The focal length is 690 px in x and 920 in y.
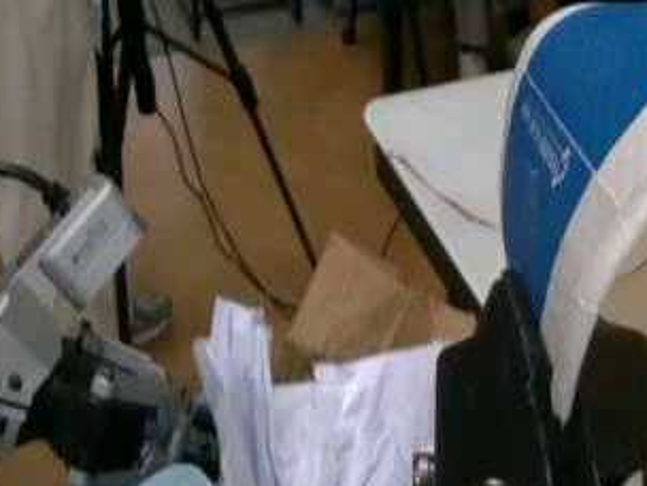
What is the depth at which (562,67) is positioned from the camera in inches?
5.42

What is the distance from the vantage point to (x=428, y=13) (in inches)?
92.91

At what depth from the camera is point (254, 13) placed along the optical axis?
3007 millimetres

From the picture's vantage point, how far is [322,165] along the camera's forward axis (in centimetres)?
218.0

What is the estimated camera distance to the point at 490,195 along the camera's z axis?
0.573 metres

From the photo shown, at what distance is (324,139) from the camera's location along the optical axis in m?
2.288

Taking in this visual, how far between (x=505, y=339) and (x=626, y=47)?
0.046m

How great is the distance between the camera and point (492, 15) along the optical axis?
6.807ft

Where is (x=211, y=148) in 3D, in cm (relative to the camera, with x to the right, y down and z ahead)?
(-33.6, -21.8, 228.2)

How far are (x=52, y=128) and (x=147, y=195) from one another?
3.498ft

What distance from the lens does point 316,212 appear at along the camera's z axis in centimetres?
201.3

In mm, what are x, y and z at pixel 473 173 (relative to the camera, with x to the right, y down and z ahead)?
(131, -46, 592)

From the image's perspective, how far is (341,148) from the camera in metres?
2.242

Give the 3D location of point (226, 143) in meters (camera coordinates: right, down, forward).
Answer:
(-0.293, -0.231, 2.292)
